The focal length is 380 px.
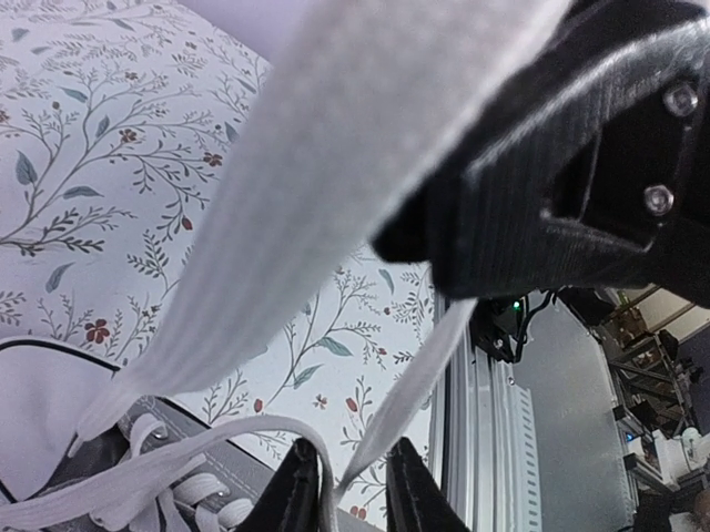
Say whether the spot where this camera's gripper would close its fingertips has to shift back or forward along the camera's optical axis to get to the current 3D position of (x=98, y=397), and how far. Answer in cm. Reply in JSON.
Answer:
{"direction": "forward", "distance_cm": 2.5}

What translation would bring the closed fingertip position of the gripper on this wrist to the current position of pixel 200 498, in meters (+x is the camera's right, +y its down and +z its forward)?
(-0.054, 0.032, 0.015)

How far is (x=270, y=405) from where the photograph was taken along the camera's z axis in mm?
210

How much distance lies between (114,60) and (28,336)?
0.28 meters

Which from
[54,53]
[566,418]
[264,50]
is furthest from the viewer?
[264,50]

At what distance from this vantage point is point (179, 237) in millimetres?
235

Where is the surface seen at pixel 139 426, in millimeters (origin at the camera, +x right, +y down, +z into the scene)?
(-78, 61, 115)

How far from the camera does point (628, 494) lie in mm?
456

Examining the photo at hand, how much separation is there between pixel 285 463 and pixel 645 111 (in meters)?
0.11

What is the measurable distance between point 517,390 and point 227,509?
1.219 ft

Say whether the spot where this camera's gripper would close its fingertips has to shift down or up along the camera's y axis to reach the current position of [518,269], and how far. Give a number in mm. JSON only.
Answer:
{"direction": "up", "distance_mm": 51}

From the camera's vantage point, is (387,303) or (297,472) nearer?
(297,472)

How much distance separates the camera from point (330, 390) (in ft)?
0.80

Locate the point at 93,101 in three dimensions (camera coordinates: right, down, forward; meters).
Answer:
(-0.210, -0.130, 0.241)

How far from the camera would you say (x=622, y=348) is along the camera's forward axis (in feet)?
10.60

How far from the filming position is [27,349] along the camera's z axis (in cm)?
10.5

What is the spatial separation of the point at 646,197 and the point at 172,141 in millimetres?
312

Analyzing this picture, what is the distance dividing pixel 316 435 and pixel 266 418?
39 mm

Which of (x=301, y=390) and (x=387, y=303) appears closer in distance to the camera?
(x=301, y=390)

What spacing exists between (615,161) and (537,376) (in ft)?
1.53

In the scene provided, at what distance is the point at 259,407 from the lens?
0.670 ft

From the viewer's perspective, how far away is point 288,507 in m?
0.06

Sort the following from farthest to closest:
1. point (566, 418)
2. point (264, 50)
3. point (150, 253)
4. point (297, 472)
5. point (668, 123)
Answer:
point (264, 50)
point (566, 418)
point (150, 253)
point (297, 472)
point (668, 123)

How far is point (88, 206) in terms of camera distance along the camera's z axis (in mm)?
198

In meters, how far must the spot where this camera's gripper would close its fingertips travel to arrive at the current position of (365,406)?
0.17

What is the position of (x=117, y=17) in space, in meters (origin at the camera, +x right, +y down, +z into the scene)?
(-0.273, -0.284, 0.319)

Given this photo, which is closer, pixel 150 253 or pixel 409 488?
pixel 409 488
